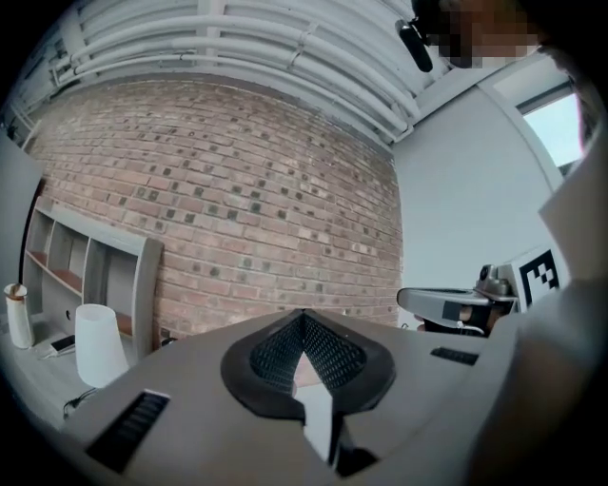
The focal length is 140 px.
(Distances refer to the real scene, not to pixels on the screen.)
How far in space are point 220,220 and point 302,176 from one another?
44.4 centimetres

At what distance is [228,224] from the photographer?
527mm

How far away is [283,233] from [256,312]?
34.3 cm

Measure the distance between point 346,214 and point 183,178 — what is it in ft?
2.673

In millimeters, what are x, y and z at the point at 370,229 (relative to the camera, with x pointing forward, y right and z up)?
(840, 410, 82)

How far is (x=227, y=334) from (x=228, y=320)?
532mm

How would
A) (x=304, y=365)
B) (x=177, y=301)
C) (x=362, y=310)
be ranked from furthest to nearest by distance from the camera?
(x=362, y=310) → (x=304, y=365) → (x=177, y=301)

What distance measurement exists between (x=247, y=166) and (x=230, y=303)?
0.589 meters

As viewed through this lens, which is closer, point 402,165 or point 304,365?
point 304,365

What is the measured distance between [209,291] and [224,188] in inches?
16.33

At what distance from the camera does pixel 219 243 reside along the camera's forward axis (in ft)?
1.655

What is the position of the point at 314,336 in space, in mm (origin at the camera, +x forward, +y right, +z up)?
(92, 8, -66)

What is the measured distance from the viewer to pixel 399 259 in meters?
0.930

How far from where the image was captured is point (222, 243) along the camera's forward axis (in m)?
0.508

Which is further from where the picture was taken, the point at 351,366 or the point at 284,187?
the point at 284,187

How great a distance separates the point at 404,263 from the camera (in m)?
0.936

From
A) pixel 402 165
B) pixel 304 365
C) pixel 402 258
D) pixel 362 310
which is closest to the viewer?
pixel 304 365

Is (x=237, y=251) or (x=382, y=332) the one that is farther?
(x=237, y=251)

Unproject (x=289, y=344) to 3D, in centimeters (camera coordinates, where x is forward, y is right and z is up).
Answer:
(8.7, -1.0, -7.0)

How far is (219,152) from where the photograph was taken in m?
0.540

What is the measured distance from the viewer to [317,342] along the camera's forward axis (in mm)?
88

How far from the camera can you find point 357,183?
0.858 meters

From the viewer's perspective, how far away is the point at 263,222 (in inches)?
23.01
